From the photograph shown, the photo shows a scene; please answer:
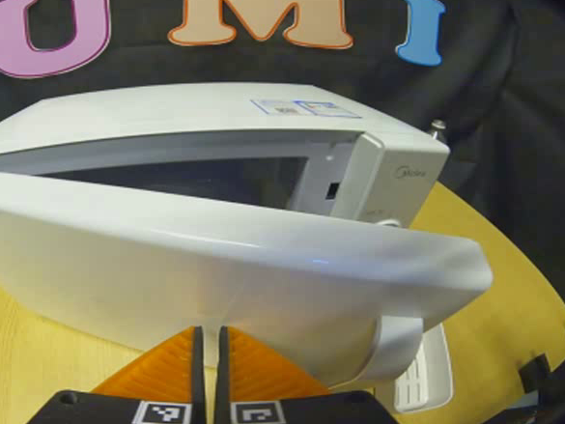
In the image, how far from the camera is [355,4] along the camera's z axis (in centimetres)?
48.2

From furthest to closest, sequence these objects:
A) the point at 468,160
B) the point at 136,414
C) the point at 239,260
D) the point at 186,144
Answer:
the point at 468,160
the point at 186,144
the point at 239,260
the point at 136,414

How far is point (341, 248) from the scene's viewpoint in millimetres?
109

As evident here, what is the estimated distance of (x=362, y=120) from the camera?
248 mm

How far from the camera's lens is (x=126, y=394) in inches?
2.79

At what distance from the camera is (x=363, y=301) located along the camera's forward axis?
11.5cm

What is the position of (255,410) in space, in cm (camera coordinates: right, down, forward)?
(-0.4, 6.2, 6.9)

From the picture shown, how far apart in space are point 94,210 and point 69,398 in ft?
0.26

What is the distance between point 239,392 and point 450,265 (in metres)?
0.10

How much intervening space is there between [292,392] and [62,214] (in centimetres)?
11.4

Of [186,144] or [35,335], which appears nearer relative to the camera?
[186,144]

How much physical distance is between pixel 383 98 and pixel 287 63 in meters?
0.24

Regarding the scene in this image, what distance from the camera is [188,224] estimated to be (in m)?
0.11

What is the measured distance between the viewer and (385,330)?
119 mm

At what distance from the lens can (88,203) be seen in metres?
0.10

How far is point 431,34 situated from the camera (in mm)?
514

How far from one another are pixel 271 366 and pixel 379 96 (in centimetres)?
67.6

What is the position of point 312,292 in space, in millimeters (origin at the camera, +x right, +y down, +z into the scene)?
(12, 34, 113)

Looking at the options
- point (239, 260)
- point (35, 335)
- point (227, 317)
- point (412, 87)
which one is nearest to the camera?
point (239, 260)

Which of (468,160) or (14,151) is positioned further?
(468,160)

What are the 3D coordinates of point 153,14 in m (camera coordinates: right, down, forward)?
(-0.193, -0.391, 0.392)

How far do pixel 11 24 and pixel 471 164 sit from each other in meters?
1.21

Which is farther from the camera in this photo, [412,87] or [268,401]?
[412,87]
